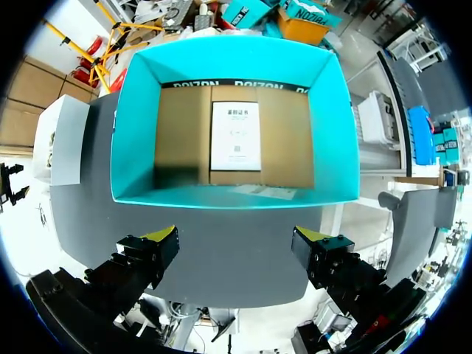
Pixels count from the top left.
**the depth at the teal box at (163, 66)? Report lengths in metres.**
0.249 m

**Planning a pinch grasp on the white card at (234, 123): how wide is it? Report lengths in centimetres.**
10.9 cm

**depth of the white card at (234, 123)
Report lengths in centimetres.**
34.4 cm

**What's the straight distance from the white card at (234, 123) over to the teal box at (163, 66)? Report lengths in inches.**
8.5 in

